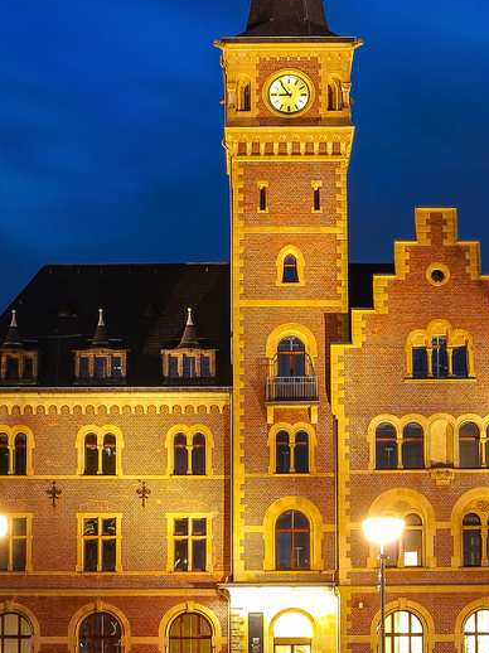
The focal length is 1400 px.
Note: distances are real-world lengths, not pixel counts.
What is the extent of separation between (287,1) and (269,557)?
75.2ft

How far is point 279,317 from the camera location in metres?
55.8

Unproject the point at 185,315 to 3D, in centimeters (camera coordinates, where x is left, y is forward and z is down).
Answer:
(246, 5877, -44)

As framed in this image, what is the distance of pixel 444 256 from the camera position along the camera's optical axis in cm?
5561

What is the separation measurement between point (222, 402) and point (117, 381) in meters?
4.32

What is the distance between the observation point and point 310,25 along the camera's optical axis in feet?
191

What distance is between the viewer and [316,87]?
57147 millimetres

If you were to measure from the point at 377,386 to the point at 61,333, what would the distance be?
1361cm

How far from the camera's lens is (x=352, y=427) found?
54.4 meters

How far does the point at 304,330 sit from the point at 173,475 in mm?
7815

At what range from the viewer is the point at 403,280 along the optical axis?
55476 millimetres

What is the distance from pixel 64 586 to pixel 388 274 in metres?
17.9

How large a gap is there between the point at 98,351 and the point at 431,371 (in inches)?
529

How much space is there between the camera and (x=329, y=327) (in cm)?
5565

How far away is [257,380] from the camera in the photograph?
5540 centimetres

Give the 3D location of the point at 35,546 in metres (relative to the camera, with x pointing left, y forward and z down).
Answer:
(8.30, 55.42, 8.75)

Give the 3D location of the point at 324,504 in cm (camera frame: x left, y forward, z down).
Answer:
(-313, 5446, 697)

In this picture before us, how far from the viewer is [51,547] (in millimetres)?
55385
